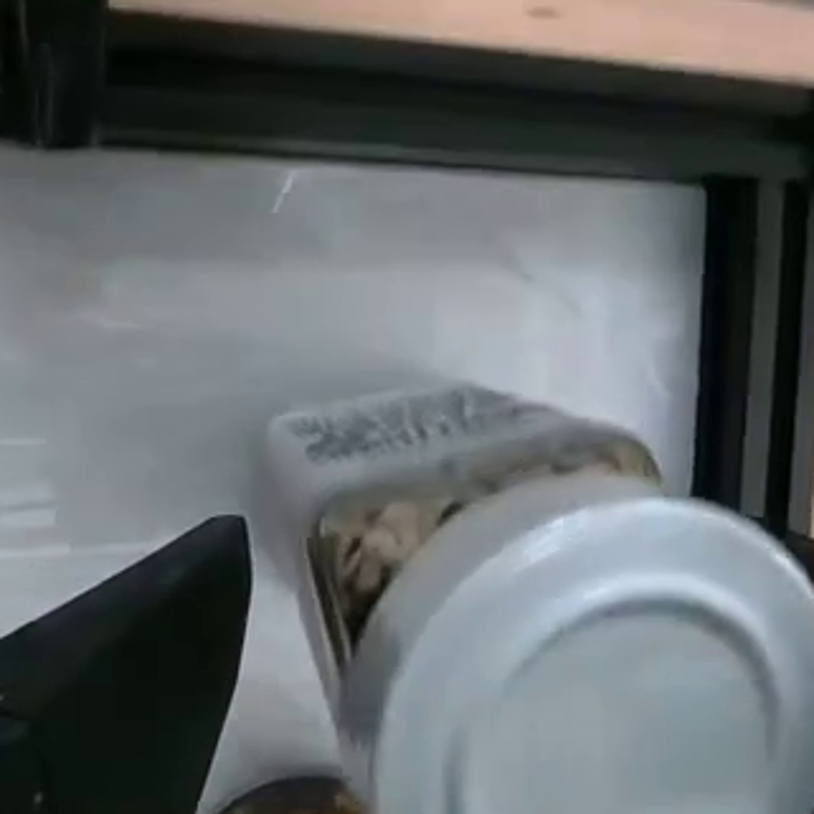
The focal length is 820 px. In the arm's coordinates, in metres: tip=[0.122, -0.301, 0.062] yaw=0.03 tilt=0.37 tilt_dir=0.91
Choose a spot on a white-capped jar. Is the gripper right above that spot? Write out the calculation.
White-capped jar: at (533, 604)
Going straight down, the gripper lands at: (490, 547)
Gap right in the picture ≈ -0.004 m
Gap up in the picture ≈ 0.000 m
Picture right, in the arm's axes = (cos(yaw), sin(yaw)) = (cos(0.03), sin(0.03)) = (1.000, 0.030)
Picture up, in the arm's axes = (-sin(yaw), cos(yaw)) = (-0.030, 1.000)
Move = gap right × picture right + gap up × picture up = -0.004 × (1.000, 0.030) + 0.000 × (-0.030, 1.000) = (-0.004, 0.000) m
Target = tip + move = (0.122, -0.301) + (-0.004, 0.000) = (0.118, -0.301) m
Length of the move = √((-0.004)² + 0.000²) = 0.004 m
Lined up (within 0.02 m)? 0.004 < 0.02, so yes
